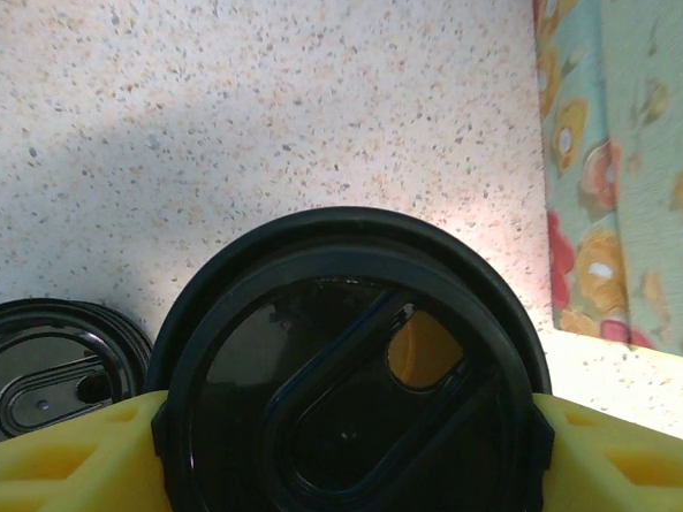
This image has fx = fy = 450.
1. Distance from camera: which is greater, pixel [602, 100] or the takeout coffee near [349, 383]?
pixel [602, 100]
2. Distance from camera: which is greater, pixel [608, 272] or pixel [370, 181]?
pixel [370, 181]
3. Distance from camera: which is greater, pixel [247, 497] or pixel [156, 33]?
pixel [156, 33]
